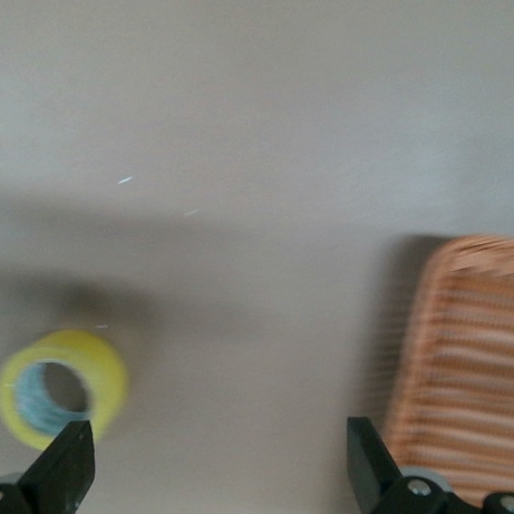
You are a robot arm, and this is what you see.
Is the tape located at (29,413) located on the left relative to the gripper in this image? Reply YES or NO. YES
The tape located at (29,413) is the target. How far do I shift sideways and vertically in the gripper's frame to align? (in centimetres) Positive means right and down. -20.0, 10.9
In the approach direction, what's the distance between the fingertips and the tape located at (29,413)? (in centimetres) 24.3
